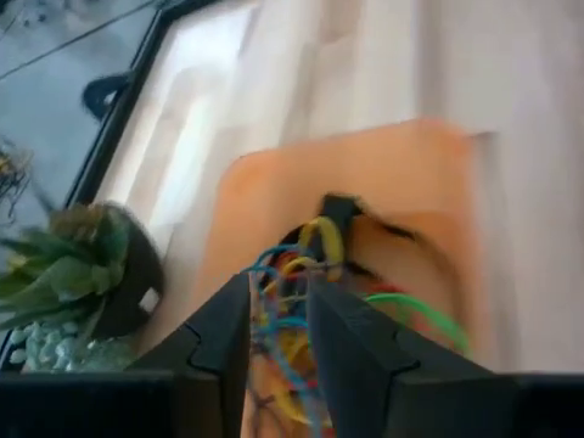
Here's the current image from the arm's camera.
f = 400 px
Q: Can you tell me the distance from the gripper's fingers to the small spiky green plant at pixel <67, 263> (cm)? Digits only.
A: 15.8
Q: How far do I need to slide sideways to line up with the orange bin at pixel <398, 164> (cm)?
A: right: 6.8
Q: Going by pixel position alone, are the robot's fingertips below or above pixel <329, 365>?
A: above
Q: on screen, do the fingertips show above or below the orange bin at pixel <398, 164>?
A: below
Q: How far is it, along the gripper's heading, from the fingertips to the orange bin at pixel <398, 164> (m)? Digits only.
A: 0.102
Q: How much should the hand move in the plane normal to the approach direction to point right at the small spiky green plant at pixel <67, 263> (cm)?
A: left: 11.0, down: 4.3
